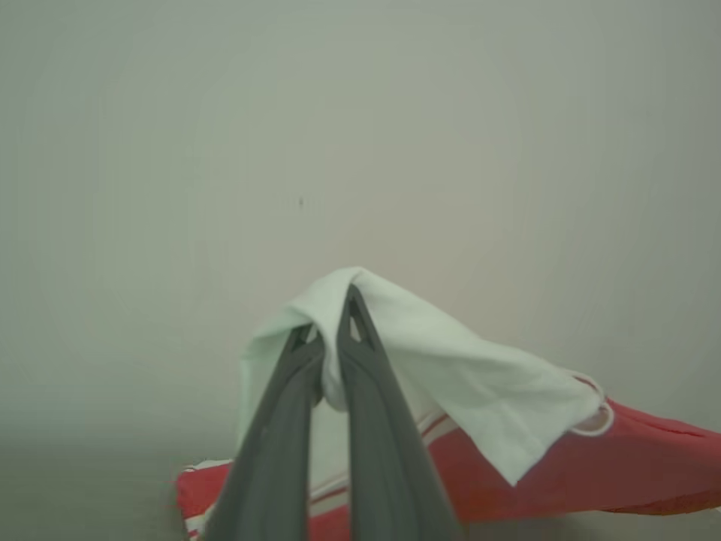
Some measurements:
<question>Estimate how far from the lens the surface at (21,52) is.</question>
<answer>~0.314 m</answer>
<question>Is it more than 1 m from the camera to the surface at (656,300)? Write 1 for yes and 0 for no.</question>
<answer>0</answer>
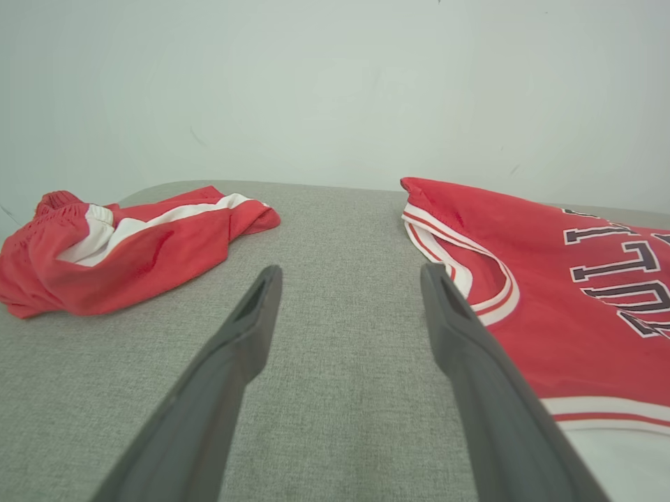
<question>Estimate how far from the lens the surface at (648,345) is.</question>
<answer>~0.218 m</answer>
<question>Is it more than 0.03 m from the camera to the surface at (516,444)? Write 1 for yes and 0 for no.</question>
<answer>1</answer>
